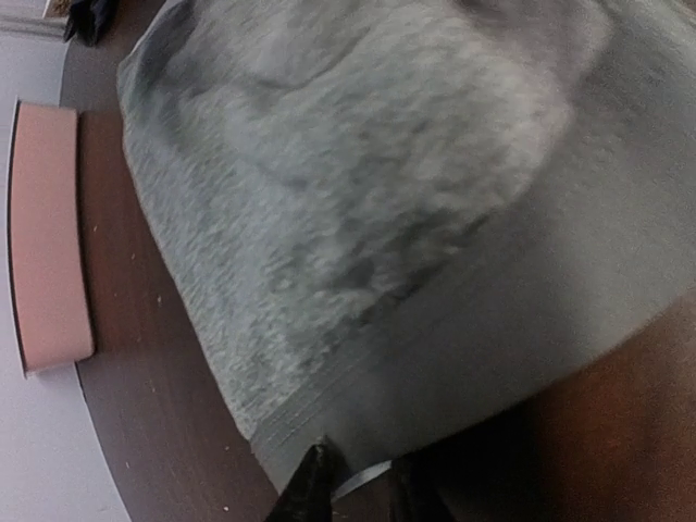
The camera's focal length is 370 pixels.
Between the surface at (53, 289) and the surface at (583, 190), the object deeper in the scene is the surface at (53, 289).
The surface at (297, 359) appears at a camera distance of 4 inches.
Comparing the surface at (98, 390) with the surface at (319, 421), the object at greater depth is the surface at (98, 390).
